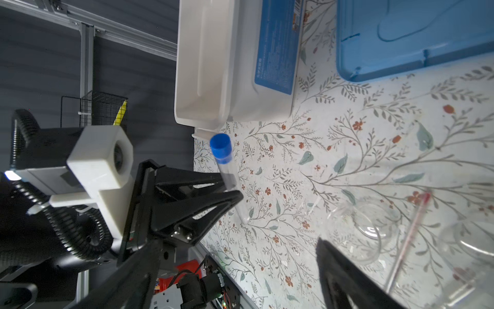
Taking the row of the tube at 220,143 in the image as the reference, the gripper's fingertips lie below it.
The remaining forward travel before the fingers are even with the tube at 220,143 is 2 inches.
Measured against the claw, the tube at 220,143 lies left.
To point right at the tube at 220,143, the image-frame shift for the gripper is up.
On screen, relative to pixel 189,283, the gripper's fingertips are higher.
